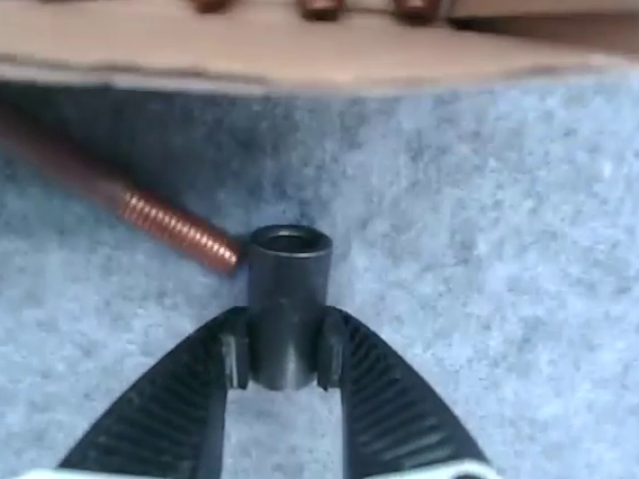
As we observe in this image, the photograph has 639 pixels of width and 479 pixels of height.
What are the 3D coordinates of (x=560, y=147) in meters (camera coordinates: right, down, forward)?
(0.052, -0.020, 0.106)

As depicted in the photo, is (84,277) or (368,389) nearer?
(368,389)

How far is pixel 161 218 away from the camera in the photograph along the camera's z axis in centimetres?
11.1

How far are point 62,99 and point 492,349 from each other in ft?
0.376

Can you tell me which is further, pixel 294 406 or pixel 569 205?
pixel 294 406

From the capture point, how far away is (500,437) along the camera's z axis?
13.7 centimetres

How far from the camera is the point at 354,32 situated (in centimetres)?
8.0

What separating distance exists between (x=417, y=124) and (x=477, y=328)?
5.3 cm

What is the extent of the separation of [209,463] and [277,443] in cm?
5.9

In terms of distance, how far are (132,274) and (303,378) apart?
49mm

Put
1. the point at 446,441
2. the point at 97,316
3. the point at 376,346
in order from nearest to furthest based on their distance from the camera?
the point at 446,441, the point at 376,346, the point at 97,316

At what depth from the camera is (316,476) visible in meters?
0.147

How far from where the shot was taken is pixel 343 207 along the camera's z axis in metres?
0.115

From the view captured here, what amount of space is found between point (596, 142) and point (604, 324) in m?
0.046

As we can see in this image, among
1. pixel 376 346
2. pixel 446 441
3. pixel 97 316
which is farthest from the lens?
pixel 97 316

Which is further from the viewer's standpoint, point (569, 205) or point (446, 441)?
point (569, 205)

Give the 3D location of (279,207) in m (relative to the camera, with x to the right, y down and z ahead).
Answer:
(-0.009, -0.007, 0.116)

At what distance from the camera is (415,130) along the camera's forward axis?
0.107 metres

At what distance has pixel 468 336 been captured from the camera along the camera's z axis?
12.6 cm

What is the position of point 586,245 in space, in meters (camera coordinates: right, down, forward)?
(0.061, 0.001, 0.114)

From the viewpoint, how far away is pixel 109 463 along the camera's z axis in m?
0.080

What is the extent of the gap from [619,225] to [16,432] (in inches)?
6.68

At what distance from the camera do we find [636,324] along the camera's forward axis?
12.1 centimetres
